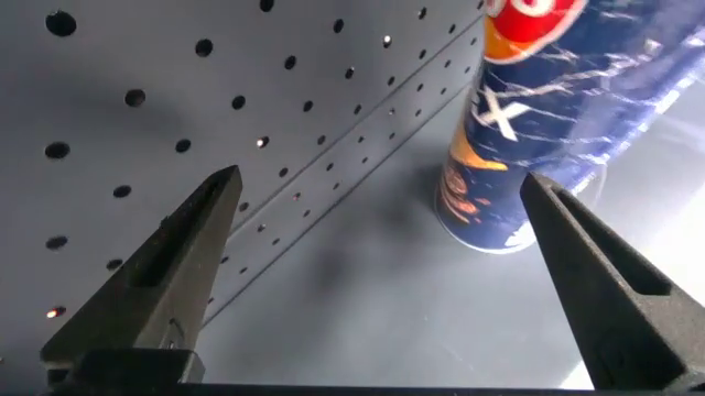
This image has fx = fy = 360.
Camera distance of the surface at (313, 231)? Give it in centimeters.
23.1 cm
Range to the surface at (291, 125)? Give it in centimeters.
16.1 cm
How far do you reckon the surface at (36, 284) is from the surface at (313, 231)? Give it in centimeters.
13.7 cm
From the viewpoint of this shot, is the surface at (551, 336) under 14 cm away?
nope
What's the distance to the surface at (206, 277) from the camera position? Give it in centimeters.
9.5 cm
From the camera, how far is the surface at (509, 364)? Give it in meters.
0.186 m
